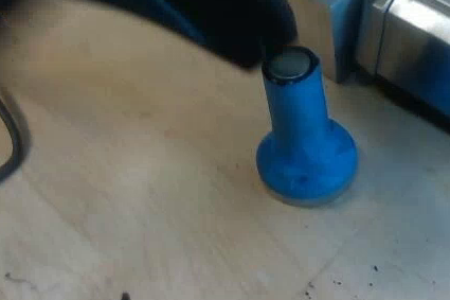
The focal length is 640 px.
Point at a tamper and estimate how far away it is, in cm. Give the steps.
Position in the image: (306, 134)
Edges: (307, 48), (307, 204)
Size in the image = 204 - 48 = 156 px
True size ≈ 7.5 cm
Depth = focal length * true size / size in the image = 640 * 7.5 / 156 = 30.8 cm
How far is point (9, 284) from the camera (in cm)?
30.8
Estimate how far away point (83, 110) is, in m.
0.375
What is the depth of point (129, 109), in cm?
37.2
